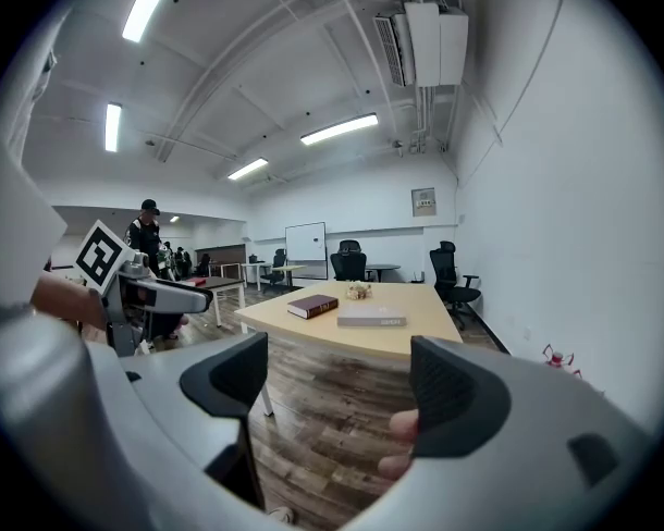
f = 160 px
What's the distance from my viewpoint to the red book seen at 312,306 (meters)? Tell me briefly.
Depth: 0.75 m.
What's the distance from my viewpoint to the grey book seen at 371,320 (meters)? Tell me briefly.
Depth: 0.61 m.
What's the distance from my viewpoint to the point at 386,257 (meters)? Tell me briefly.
Depth: 3.32 m.
